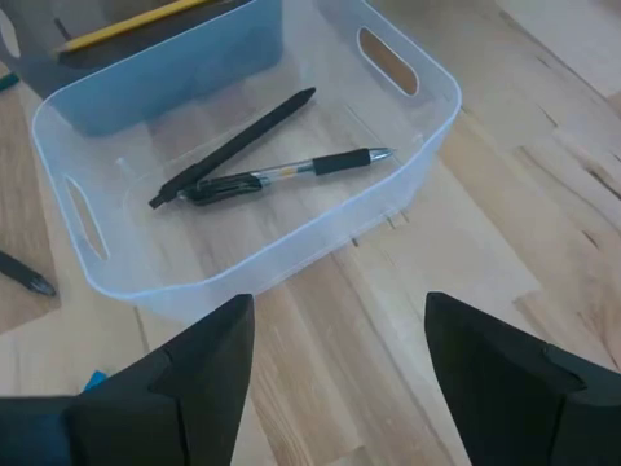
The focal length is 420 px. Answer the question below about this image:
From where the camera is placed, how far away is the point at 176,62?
0.844 feet

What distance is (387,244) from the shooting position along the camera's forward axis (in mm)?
261

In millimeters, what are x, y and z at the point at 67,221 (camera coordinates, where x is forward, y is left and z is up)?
(186, 110, 5)

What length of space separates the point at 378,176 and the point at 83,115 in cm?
18.7

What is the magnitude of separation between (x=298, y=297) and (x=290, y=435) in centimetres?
7.5

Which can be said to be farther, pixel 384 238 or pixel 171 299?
pixel 384 238

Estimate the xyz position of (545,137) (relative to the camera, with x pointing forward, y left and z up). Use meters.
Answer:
(0.292, -0.161, 0.065)

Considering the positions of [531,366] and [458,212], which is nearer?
[531,366]

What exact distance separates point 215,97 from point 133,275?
152 millimetres

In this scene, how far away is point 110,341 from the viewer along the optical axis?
0.792ft

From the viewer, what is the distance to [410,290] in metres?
0.247

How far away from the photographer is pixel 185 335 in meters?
0.080

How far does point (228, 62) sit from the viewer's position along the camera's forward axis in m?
0.291

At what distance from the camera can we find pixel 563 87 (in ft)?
1.022

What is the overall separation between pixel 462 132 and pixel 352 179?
8.7cm

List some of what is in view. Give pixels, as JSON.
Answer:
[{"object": "clear bin", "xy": [403, 78]}]

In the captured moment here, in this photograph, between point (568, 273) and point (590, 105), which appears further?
point (590, 105)

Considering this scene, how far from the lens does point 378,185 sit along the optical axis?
0.214 metres
